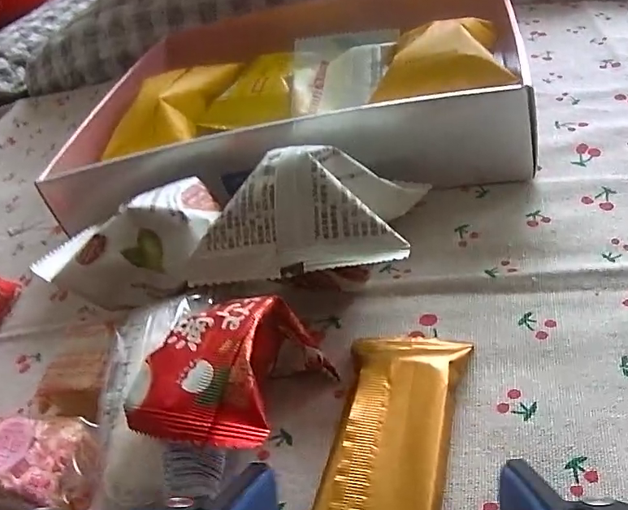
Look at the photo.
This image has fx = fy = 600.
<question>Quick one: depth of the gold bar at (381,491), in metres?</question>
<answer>0.154 m</answer>
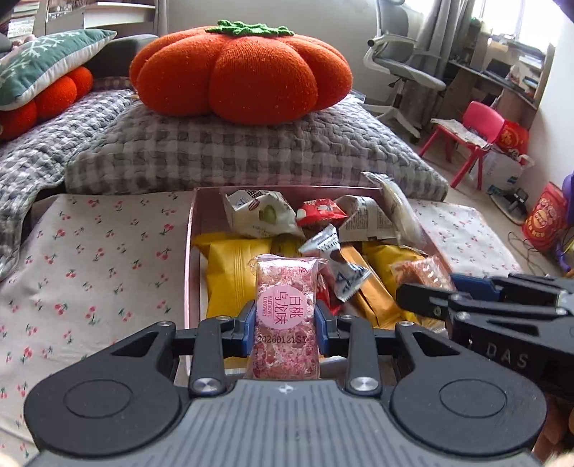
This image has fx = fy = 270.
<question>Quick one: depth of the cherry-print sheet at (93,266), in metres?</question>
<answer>0.236 m</answer>
